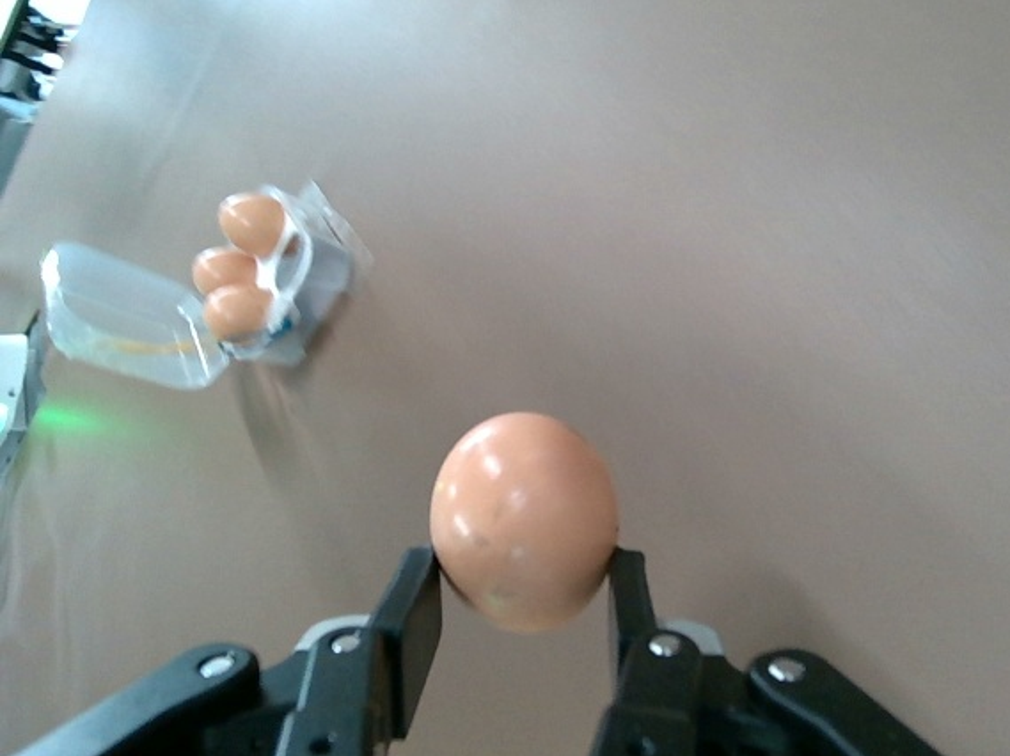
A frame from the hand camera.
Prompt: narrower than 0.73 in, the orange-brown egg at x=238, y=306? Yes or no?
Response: No

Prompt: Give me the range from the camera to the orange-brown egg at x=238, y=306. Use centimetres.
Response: The depth is 43.4 cm.

